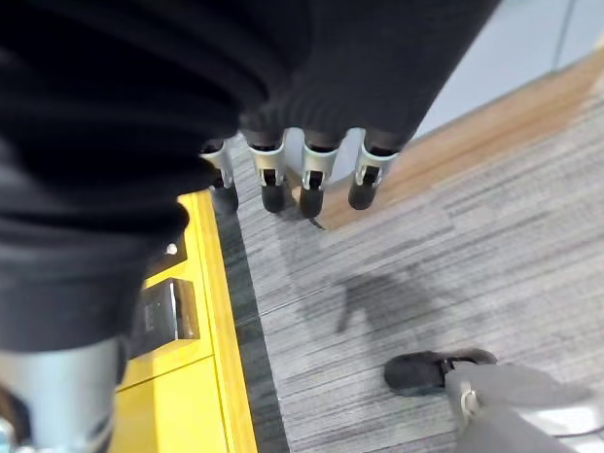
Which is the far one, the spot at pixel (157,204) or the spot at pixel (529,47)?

spot at pixel (529,47)

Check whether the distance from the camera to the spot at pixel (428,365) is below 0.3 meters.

No

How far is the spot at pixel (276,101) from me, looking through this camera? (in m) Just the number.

0.085

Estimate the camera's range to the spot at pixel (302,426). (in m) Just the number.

0.603

